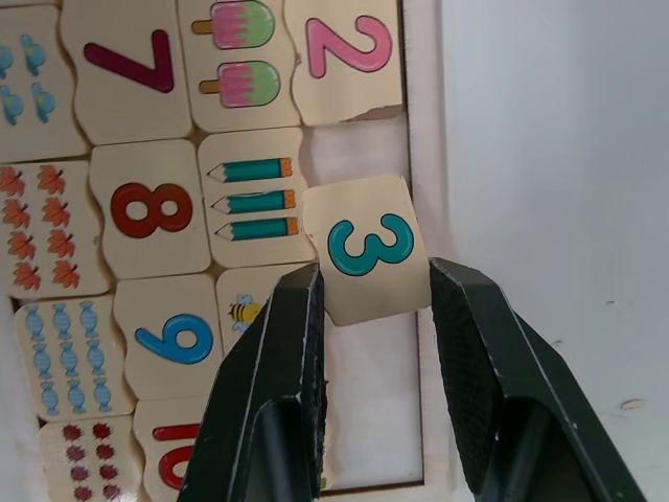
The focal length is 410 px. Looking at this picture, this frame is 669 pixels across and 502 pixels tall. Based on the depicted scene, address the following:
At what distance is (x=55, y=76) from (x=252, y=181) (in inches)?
2.09

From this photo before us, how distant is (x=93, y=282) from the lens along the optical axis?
0.108 metres

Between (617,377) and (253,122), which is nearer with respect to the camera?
(253,122)

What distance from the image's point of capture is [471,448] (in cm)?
7.1

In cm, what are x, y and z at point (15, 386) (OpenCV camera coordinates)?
(-9.2, 4.0, 11.5)

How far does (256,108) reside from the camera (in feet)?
0.333

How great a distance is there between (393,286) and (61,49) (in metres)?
0.097

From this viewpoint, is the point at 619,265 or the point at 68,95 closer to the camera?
the point at 68,95

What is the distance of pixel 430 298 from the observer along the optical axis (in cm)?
9.7

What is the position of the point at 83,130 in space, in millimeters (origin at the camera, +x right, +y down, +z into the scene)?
(-63, -29, 100)

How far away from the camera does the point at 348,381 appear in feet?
0.394

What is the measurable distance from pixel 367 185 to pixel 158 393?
83 millimetres

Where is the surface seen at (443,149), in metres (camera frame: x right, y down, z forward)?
(0.029, -0.027, 0.109)

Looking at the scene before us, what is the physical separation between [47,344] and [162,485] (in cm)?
5.4

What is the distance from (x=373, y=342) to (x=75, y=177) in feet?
0.299

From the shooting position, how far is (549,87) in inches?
4.26

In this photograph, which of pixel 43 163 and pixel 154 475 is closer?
pixel 43 163

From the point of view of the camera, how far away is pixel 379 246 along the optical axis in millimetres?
97

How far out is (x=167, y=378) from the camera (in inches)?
4.50

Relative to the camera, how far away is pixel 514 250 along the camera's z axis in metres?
0.117

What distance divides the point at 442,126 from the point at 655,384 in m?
0.110
